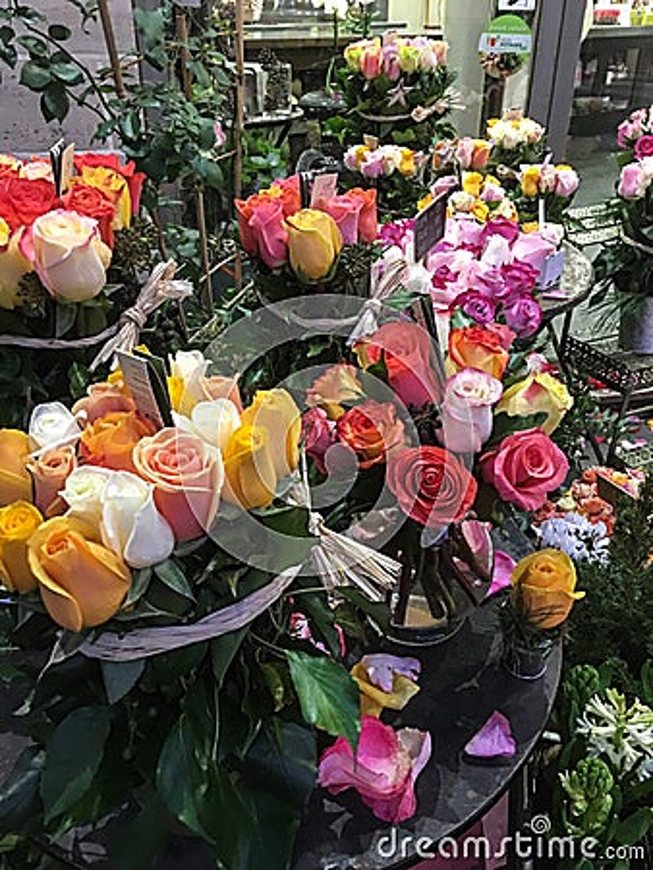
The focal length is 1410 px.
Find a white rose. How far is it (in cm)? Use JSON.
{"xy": [134, 521], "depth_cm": 87.3}
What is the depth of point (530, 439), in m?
1.031
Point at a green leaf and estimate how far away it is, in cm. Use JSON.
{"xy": [72, 758], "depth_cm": 90.0}
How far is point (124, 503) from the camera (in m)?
0.875
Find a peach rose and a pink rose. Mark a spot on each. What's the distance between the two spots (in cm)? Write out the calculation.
Peach rose: at (182, 480), depth ≈ 88.5 cm
Pink rose: at (379, 768), depth ≈ 100.8 cm
Difference in the image plane ≈ 24.5 cm
Depth difference = 100.8 - 88.5 = 12.3 cm
Distance = sqrt(difference in the image plane^2 + depth difference^2) = sqrt(24.5^2 + 12.3^2) = 27.4 cm
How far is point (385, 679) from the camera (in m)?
1.112
